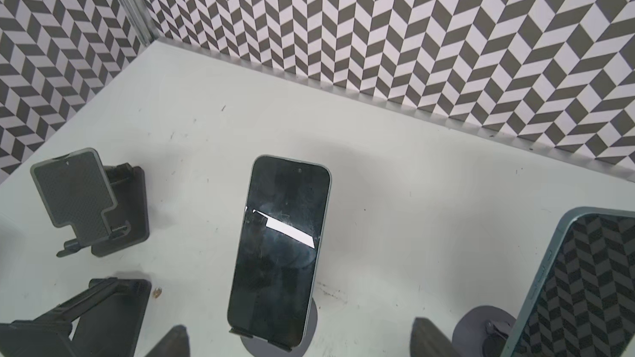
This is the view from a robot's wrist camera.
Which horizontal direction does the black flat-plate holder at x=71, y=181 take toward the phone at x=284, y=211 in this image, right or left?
right

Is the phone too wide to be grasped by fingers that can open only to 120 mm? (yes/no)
no

